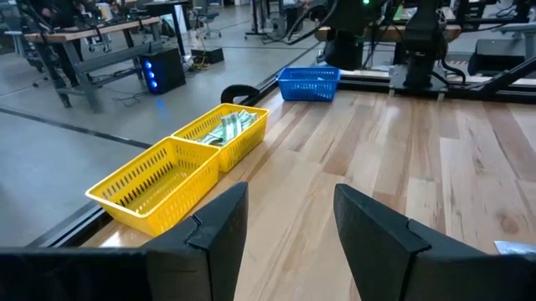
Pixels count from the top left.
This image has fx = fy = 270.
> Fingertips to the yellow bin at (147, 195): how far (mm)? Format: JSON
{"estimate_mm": 364}
